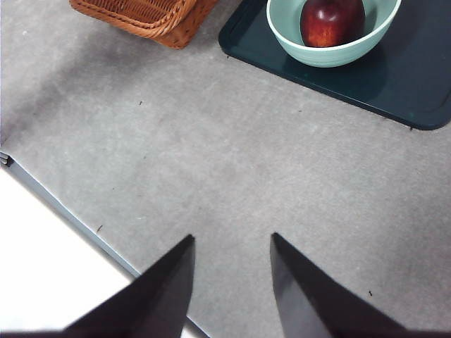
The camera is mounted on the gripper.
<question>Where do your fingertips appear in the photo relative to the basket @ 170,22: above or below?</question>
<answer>below</answer>
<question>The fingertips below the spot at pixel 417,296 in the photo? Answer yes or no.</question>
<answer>no</answer>
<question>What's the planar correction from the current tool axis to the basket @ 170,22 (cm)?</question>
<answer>6.6 left / 9.4 up</answer>
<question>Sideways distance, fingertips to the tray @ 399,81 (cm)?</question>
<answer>16.1 right</answer>
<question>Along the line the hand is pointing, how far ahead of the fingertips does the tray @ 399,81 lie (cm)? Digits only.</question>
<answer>21.1</answer>
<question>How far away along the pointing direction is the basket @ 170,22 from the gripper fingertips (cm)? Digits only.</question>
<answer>27.4</answer>
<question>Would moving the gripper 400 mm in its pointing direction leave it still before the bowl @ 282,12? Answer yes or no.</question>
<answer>no</answer>
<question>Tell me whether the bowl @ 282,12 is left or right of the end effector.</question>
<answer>right</answer>
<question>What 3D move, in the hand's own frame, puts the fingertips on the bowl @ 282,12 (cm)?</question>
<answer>5.3 right / 10.3 up / 26.2 forward</answer>
